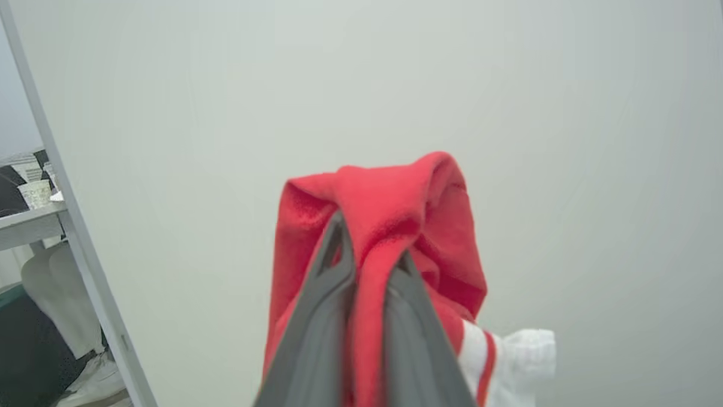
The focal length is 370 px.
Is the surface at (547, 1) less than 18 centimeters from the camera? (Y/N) N.
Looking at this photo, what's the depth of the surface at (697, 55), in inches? Looks like 16.3 inches.
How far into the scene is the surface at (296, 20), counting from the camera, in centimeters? Roughly 49.7 centimeters from the viewpoint.
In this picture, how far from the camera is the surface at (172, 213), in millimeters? 592 millimeters from the camera.
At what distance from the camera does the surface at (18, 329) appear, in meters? That's 1.409 meters.
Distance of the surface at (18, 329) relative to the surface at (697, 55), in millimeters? The distance is about 2102 millimeters.
